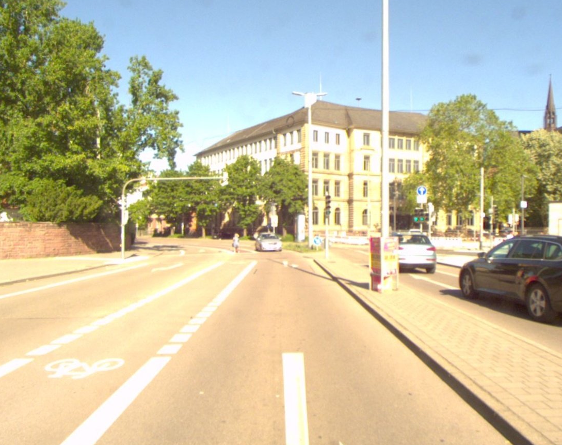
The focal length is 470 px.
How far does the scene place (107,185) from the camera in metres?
33.5

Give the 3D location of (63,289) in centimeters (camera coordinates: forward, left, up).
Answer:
(1507, 698, -217)

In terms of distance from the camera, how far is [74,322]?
9.27 metres

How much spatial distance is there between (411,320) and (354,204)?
7271 centimetres

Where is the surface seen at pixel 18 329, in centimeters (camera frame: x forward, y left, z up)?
(872, 488, -200)

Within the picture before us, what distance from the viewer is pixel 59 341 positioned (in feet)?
25.2

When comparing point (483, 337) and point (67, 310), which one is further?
point (67, 310)

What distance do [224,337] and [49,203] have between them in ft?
87.3

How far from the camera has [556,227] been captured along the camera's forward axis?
19820mm

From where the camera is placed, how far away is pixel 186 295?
43.0 ft

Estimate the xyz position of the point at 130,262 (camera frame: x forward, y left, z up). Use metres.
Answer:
(28.42, 9.06, -2.46)

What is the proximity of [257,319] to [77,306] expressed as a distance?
513 centimetres

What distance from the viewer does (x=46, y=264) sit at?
24.5 metres

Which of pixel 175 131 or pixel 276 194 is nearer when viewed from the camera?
pixel 175 131

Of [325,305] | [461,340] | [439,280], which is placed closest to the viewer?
[461,340]

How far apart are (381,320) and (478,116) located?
209 ft

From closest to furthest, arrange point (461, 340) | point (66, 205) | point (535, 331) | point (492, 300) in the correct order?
point (461, 340) < point (535, 331) < point (492, 300) < point (66, 205)

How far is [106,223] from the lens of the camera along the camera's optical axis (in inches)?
1452

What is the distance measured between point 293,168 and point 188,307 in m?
59.6

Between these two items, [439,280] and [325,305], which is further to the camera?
[439,280]

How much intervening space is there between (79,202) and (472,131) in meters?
52.6

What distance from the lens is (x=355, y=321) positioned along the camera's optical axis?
8.73 metres

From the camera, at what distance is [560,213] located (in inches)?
776
